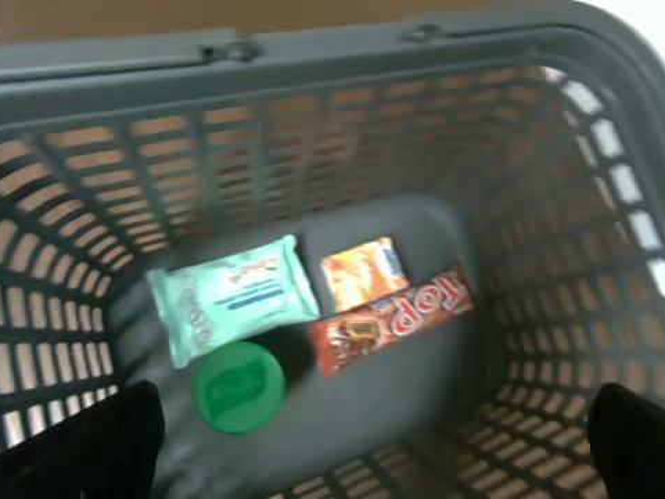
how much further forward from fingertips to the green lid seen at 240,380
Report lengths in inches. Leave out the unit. 7.2
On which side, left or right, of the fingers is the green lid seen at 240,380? left
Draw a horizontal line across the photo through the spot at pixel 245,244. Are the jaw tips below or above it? below
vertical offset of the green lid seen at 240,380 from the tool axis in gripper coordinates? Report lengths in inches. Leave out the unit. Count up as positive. -6.2
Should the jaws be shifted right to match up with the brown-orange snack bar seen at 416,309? yes
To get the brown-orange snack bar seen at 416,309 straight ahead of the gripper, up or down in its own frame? down
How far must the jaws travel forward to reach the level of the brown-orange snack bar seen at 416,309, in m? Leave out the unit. 0.307
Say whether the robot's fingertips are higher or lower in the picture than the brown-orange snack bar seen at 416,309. lower
